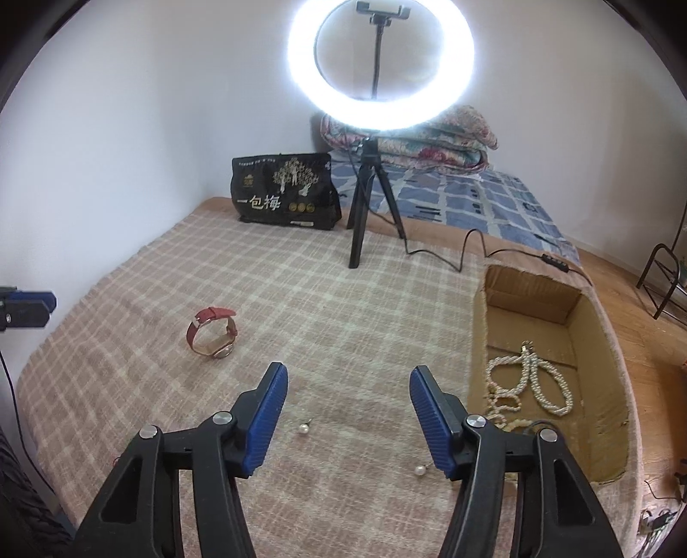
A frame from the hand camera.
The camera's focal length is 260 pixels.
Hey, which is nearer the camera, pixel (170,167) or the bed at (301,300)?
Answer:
bed at (301,300)
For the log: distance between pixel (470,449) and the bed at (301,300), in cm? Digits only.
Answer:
30.0
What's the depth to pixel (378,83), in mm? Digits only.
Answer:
274
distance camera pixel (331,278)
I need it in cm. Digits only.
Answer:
38.2
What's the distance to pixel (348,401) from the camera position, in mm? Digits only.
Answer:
234
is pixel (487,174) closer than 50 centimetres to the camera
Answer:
no
